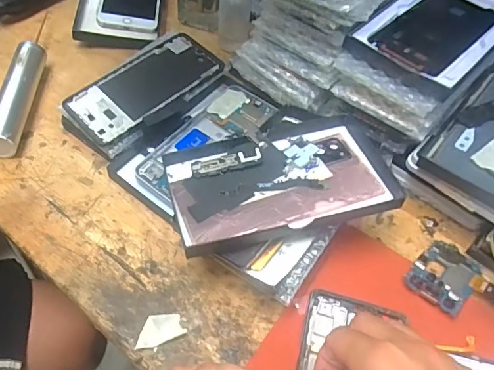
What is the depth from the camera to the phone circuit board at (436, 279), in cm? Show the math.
Edges: (417, 257), (471, 293)
Real span across the view ≈ 5.5 cm
Span in pixels = √((471 − 417)² + (293 − 257)²) = 65 px
Focal length ≈ 440 px
Depth = focal length × real span / span in pixels = 440 × 5.5 / 65 = 37.2 cm
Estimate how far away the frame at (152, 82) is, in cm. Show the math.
Edges: (80, 127), (204, 47)
Real span across the view ≈ 15.4 cm
Span in pixels = √((204 − 80)² + (127 − 47)²) = 148 px
Depth = focal length × real span / span in pixels = 440 × 15.4 / 148 = 45.8 cm
